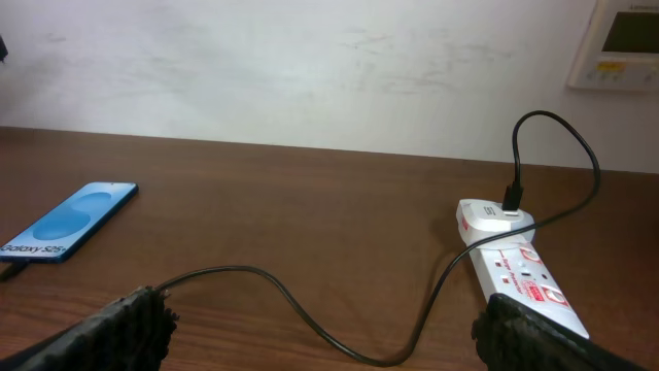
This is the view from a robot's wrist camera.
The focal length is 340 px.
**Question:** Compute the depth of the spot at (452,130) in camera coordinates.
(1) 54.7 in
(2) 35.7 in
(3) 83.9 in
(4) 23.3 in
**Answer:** 4

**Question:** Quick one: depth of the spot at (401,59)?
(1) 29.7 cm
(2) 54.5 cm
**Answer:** 2

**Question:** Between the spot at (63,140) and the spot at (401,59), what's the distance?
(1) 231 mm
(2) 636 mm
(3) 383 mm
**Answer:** 2

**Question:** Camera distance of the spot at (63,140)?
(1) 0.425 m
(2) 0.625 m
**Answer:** 2

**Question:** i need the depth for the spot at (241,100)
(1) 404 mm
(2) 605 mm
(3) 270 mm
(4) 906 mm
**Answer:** 2

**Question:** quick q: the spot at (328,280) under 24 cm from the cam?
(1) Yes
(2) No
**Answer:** 2

